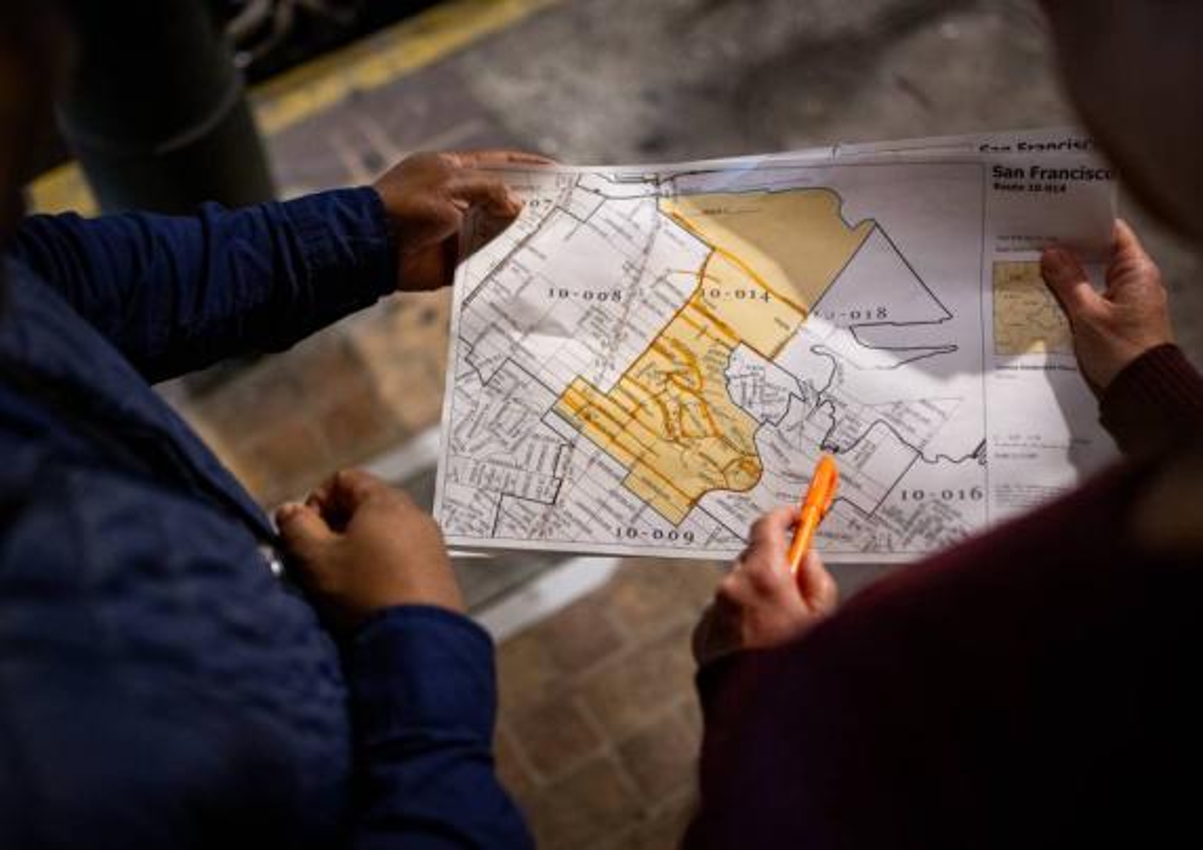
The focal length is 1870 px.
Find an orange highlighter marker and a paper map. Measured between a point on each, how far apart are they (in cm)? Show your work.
Orange highlighter marker: at (812, 510), depth ≈ 112.5 cm
Paper map: at (770, 352), depth ≈ 118.5 cm
Gap in the image plane ≈ 9.9 cm
Depth gap = 118.5 − 112.5 = 6.0 cm
Total distance = √(gap in the image plane² + depth gap²) = √(9.9² + 6.0²) = 11.6 cm
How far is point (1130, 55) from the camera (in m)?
0.852
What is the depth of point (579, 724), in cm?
163.3
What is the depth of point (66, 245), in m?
1.085
